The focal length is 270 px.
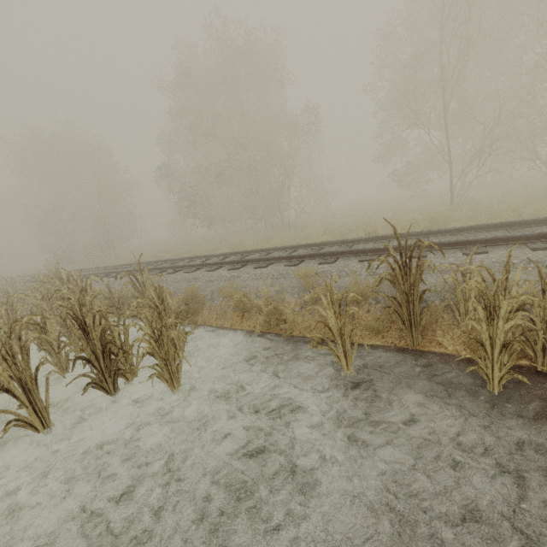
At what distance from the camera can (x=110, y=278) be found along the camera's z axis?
11883mm

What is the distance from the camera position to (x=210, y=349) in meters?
5.38

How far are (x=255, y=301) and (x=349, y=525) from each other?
157 inches

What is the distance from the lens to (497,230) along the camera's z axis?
21.1ft

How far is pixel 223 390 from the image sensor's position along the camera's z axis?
161 inches

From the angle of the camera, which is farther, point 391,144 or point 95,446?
point 391,144

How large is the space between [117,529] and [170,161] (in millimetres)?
29547

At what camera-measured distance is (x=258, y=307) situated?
593 centimetres

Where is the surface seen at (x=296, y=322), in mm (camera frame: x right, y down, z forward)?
(432, 938, 5219)

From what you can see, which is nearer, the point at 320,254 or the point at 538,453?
the point at 538,453

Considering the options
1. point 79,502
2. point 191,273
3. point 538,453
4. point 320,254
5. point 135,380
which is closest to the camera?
point 538,453

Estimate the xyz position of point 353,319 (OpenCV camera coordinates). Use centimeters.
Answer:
(138, 79, 474)

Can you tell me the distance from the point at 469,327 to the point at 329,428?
2.48m

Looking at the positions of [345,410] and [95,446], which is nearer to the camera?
[345,410]

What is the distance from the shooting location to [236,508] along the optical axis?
2426mm

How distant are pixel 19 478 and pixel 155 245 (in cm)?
2931

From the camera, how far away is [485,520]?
197 cm

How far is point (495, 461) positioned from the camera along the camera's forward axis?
2326 mm

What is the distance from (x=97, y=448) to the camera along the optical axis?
3.49 meters

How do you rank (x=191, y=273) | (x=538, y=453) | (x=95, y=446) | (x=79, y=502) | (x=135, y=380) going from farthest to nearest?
(x=191, y=273)
(x=135, y=380)
(x=95, y=446)
(x=79, y=502)
(x=538, y=453)

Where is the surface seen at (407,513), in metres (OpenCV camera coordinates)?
(1.04, 1.86, 2.12)

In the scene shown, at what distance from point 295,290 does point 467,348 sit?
10.2 feet
